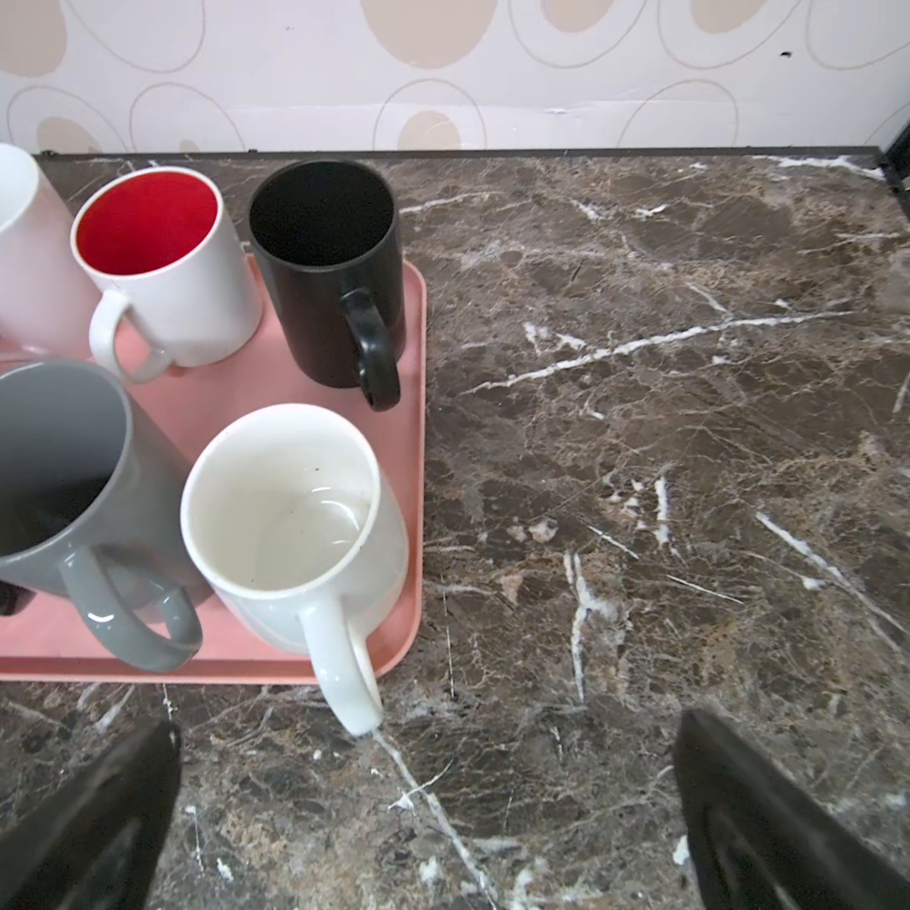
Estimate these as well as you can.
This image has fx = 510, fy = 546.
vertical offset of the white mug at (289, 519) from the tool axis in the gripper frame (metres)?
0.075 m down
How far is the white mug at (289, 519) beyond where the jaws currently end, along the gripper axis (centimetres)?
18.2 cm
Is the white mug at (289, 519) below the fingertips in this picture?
no
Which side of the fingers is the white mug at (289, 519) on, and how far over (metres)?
0.079 m to the left
